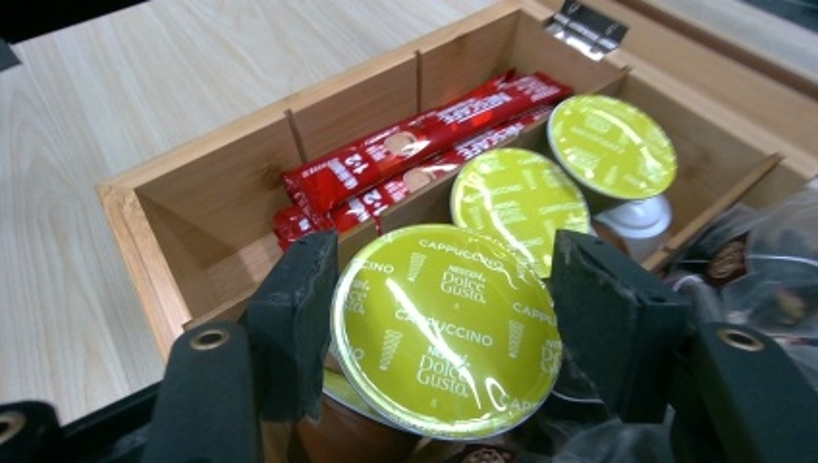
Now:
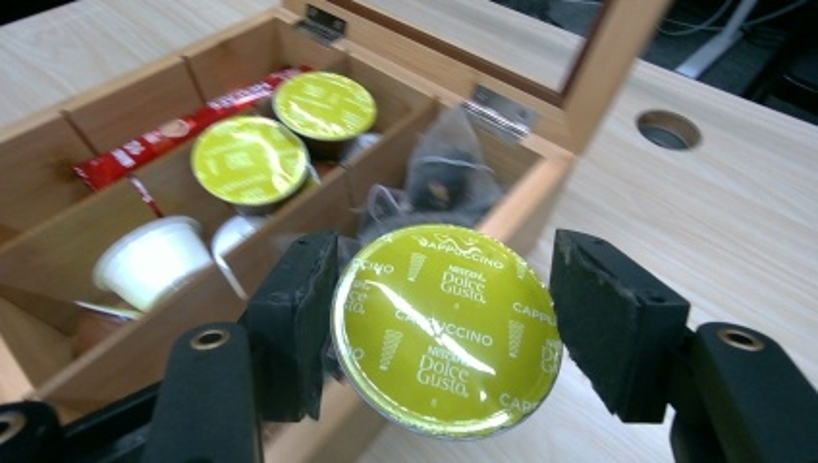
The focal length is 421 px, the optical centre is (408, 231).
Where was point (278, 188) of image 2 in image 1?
hidden
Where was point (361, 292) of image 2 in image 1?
moved
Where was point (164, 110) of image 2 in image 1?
[380, 114]
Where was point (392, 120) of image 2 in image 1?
hidden
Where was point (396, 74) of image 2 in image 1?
[705, 110]
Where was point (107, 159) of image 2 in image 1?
[324, 173]
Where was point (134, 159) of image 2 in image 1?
[356, 178]
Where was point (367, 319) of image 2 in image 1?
moved
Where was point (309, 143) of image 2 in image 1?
[588, 196]
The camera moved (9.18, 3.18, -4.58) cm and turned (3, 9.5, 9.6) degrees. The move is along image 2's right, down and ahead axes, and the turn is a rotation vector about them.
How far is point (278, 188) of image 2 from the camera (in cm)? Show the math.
Match in image 1: hidden, so can't triangulate
Estimated depth ≈ 20.1 cm
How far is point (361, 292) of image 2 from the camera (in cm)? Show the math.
Match in image 1: it moved, so can't triangulate
Estimated depth ≈ 9.8 cm
